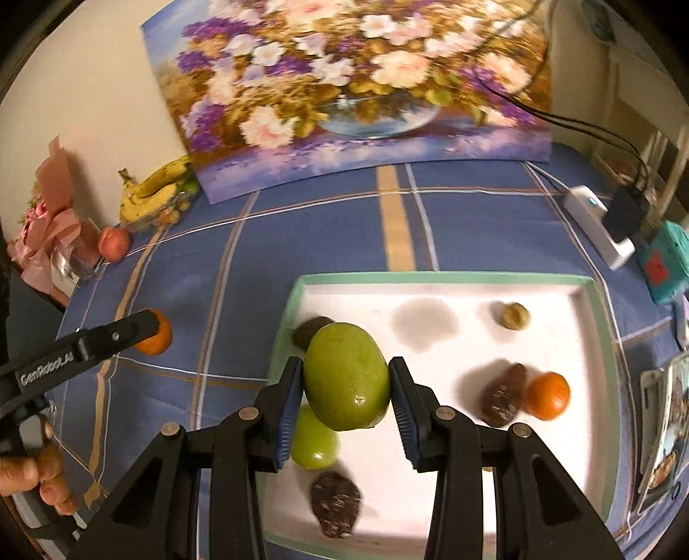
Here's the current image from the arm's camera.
Find which of the flower painting and the tray near (x=434, y=319) lies farther from the camera.
the flower painting

How far should the jaws open to grab the large green fruit near (x=345, y=368)?
about 1.3 inches

What distance is the large green fruit near (x=345, y=368) from the camera at?
about 3.8 inches

